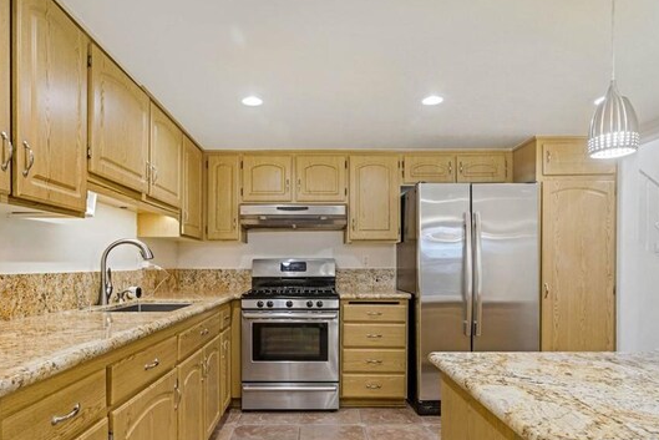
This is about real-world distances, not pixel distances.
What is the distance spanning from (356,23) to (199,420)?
90.1 inches

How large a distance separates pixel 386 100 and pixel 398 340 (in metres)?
1.90

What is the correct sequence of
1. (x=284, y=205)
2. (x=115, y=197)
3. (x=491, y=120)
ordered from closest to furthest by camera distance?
1. (x=115, y=197)
2. (x=491, y=120)
3. (x=284, y=205)

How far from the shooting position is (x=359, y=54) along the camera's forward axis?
197 centimetres

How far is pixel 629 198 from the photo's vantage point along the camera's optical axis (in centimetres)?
309

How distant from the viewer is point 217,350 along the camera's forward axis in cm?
287

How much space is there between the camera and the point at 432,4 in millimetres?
1580

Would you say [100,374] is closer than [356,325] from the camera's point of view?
Yes

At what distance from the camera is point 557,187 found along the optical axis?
3.14 m

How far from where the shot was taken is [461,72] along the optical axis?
2.14 m

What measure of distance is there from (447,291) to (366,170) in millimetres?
1301

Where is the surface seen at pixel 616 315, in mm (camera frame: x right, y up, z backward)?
(2280, -762, -3044)

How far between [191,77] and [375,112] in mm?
1165

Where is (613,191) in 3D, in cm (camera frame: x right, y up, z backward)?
(228, 23, -311)

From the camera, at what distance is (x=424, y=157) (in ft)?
12.0

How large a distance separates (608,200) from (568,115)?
2.93ft

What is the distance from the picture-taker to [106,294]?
245 cm

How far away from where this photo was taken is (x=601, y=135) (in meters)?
1.39

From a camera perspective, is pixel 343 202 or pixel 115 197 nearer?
pixel 115 197

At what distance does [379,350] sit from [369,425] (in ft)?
1.89

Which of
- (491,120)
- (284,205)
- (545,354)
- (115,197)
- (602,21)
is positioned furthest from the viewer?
(284,205)

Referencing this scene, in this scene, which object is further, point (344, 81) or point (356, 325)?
point (356, 325)

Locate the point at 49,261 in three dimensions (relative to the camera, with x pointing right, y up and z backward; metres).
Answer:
(-1.41, -0.21, -2.14)
